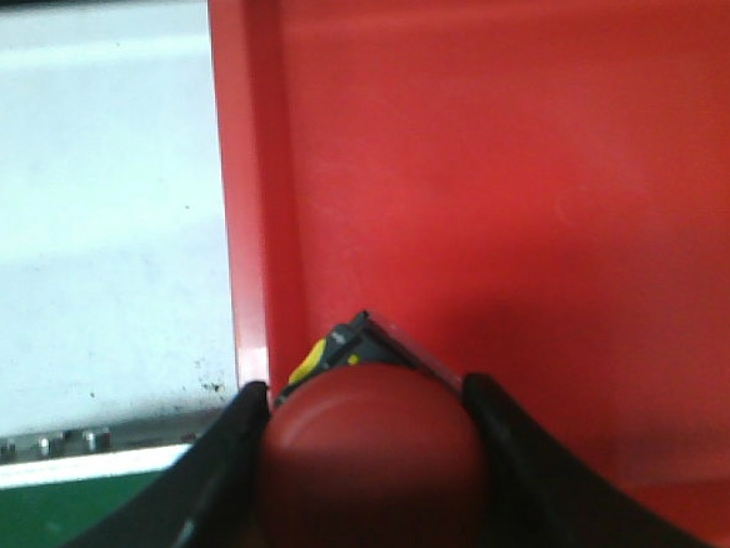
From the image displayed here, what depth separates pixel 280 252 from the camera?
0.774 ft

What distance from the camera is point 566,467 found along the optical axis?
8.2cm

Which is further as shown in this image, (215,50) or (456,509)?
(215,50)

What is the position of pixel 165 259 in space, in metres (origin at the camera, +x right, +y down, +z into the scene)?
(-0.082, -0.006, 0.253)

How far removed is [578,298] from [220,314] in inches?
5.71

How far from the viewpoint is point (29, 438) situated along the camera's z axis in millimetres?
246

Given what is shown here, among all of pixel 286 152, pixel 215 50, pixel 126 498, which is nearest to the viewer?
pixel 126 498

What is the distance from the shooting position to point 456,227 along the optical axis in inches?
9.97

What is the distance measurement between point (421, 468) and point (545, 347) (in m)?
0.173

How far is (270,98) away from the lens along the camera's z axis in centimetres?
24.4

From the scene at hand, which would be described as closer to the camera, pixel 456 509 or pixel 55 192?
pixel 456 509

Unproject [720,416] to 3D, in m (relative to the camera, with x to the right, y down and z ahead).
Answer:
(0.137, 0.055, 0.242)

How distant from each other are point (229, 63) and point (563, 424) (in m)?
0.188

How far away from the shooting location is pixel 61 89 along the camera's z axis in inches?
10.26

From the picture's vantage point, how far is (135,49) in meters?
0.262

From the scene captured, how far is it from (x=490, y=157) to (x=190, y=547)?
216 mm

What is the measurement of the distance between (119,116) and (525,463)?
23.5 cm

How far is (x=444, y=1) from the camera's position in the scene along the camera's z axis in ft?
0.856

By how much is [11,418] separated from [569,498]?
240mm

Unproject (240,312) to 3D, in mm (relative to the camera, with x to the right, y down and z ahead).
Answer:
(-44, 14, 219)

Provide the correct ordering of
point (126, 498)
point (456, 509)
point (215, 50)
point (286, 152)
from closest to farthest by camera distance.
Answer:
point (456, 509)
point (126, 498)
point (215, 50)
point (286, 152)

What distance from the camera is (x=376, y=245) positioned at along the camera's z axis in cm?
25.3
